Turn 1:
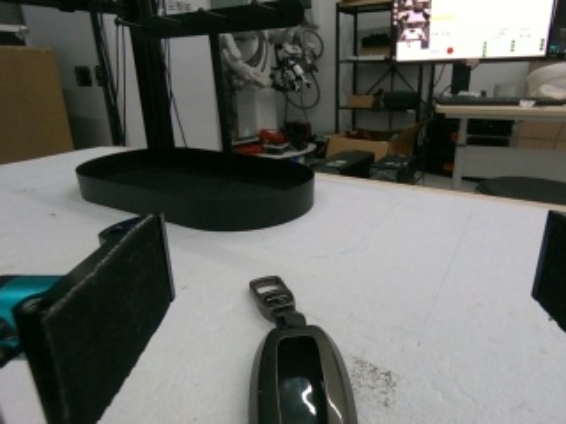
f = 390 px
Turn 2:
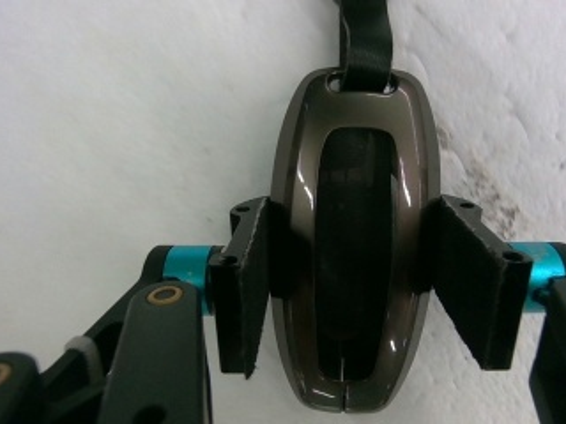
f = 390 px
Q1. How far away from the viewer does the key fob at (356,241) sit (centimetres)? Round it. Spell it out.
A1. Nine centimetres.

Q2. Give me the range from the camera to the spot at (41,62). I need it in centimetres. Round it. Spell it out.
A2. Twelve centimetres.

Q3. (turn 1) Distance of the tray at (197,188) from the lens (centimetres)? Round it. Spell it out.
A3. Forty-seven centimetres.

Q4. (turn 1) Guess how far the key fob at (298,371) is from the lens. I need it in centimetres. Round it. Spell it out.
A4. Sixteen centimetres.

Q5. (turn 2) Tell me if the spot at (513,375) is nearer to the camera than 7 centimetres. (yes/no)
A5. No.

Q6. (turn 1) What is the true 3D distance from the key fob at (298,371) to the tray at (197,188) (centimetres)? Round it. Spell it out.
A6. Thirty-four centimetres.

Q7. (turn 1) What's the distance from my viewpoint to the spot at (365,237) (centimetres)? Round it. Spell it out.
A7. Thirty-two centimetres.

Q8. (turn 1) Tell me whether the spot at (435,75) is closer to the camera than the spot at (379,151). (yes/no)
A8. No.

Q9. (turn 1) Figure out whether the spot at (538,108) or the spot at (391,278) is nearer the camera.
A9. The spot at (391,278).

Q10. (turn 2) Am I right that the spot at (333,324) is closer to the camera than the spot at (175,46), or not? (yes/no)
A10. Yes.

